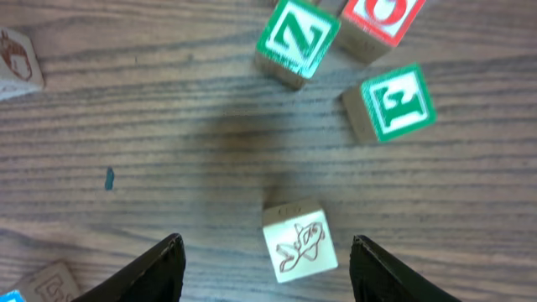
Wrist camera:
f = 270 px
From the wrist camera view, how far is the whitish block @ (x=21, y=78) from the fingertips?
155 millimeters
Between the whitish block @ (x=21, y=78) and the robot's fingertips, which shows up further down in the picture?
the robot's fingertips
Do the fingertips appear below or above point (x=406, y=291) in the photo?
above
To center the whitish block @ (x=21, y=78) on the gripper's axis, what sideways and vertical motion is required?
left by 129 millimeters and up by 46 millimeters
